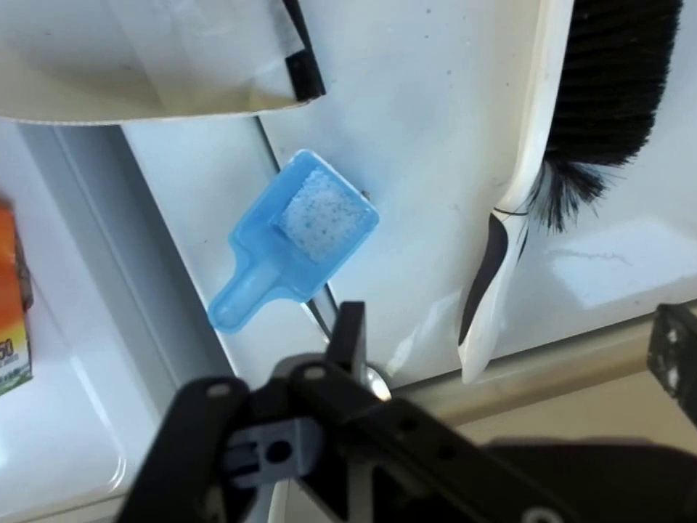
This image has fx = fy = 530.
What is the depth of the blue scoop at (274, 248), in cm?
31.3
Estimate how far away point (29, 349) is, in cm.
37.7
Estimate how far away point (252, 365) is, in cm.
38.2
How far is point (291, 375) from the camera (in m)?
0.114
